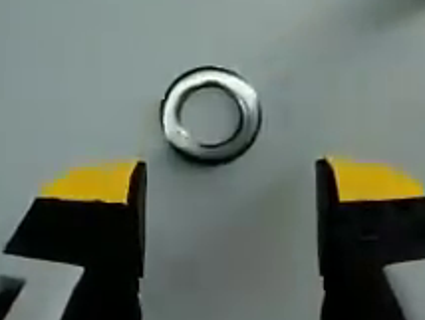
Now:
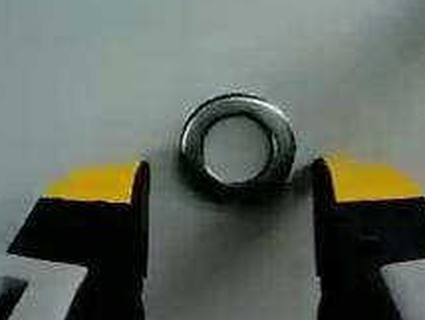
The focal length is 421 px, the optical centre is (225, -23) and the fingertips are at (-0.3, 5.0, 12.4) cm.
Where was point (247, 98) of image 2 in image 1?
[217, 71]
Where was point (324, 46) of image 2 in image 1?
[285, 26]
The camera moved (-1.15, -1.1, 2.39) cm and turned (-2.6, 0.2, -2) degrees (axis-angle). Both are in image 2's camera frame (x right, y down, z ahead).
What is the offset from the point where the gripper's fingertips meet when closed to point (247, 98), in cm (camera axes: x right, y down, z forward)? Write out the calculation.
Same point in image 1: (217, 71)
Lens distortion: small
With the camera's turn undone = (217, 71) rotated by (2.6, -0.2, 2) degrees = (213, 51)
Shift in y = 51 − 98 = -47 px
Pixels from centre = 51 − (-23) = 74 px
Depth = (focal length × move down − pixels from centre × move ahead) / shift = (421 × (-1.1) − 74 × 2.39) / (-47) = (-463.1 − 176.86) / (-47) = -639.96 / (-47) = 13.6 cm
Right of the camera = (x − centre x) × depth / focal length = (247 − 225) × 13.6 / 421 = 0.7 cm
Down from the camera = (y − centre y) × depth / focal length = (98 − (-23)) × 13.6 / 421 = 3.9 cm
From the fingertips = (right, down, depth) − fingertips = (0.7, 3.9, 13.6) − (-0.3, 5.0, 12.4) = (1.0, -1.1, 1.2) cm
Would closing now pinch that exact spot? maybe
